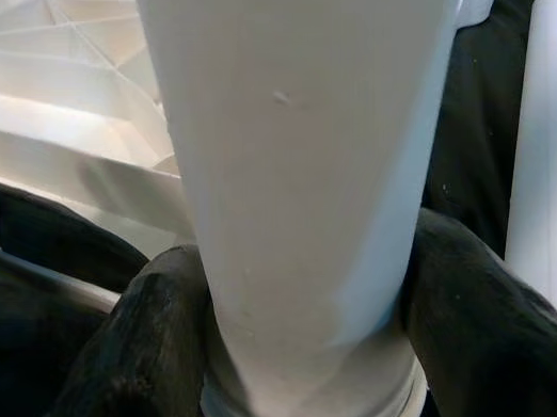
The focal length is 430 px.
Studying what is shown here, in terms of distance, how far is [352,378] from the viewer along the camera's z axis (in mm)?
76

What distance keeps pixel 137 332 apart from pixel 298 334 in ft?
0.079

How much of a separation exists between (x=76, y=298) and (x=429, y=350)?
9.9 centimetres

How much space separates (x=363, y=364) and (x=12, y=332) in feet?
0.279

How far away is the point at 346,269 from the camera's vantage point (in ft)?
0.200

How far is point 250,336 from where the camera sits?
7.1 centimetres

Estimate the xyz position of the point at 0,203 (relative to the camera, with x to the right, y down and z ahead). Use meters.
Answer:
(-0.076, -0.001, 0.115)

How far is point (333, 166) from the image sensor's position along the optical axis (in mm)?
54

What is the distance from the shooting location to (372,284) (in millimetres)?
64

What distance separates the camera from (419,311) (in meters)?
0.070

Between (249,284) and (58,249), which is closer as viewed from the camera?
(249,284)

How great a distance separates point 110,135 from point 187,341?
200mm

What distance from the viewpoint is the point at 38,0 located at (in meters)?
0.348

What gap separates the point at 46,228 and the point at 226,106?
8.9 centimetres

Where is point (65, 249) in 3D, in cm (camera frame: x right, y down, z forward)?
(-6.1, 1.2, 12.1)

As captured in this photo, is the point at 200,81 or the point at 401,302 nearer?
the point at 200,81

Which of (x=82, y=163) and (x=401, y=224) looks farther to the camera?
(x=82, y=163)

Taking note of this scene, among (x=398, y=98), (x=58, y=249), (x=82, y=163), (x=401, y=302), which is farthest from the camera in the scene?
(x=82, y=163)

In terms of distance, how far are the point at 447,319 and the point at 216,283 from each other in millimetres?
35

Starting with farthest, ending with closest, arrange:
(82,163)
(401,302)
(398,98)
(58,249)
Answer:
(82,163) > (58,249) > (401,302) > (398,98)

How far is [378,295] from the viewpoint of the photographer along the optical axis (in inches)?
2.64

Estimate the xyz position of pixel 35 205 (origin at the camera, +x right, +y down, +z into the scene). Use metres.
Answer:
(-0.068, -0.001, 0.118)

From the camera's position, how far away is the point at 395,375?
0.080 metres
